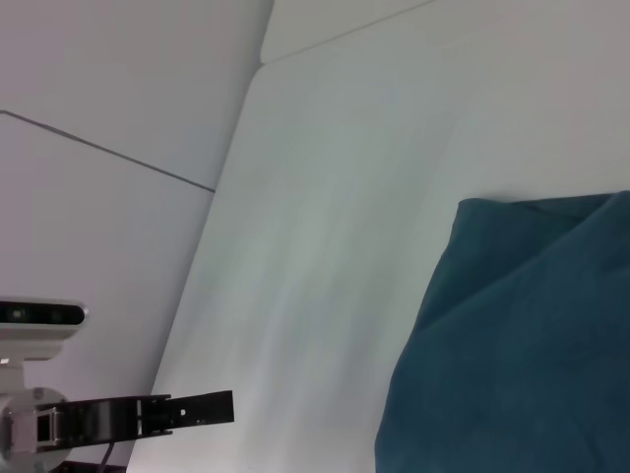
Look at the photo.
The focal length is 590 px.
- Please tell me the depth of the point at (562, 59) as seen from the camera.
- 15.5 in
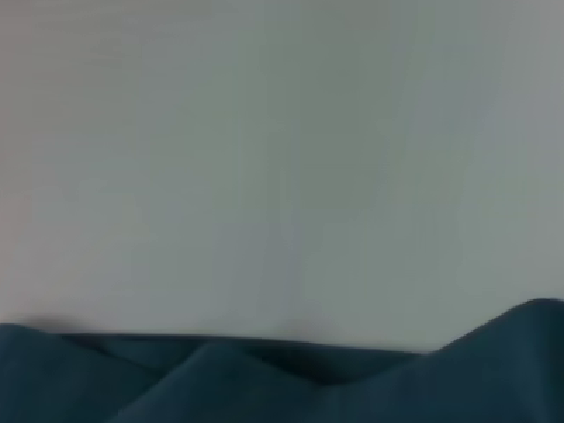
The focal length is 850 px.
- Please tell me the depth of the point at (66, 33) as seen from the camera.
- 18.2 in
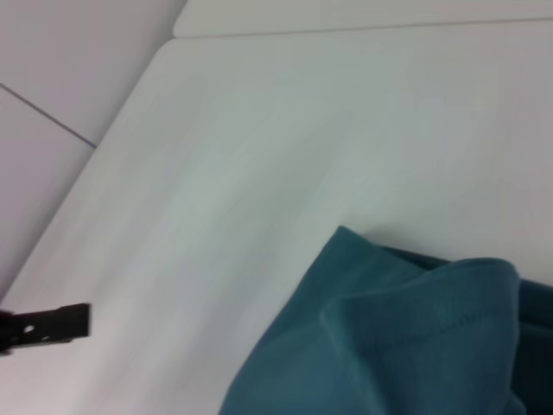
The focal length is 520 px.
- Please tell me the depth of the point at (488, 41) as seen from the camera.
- 15.4 in
